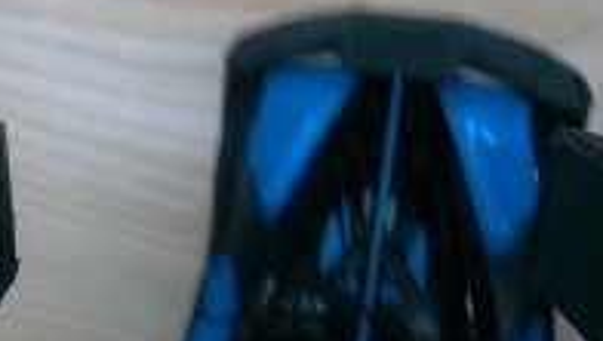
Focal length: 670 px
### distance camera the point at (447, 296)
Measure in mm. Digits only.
120

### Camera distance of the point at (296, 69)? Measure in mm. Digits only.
133

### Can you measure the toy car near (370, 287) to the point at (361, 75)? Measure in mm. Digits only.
41

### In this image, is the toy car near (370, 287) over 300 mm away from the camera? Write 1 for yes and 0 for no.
0

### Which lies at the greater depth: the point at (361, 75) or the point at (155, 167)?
point at (155, 167)

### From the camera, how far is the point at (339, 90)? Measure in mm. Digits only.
132

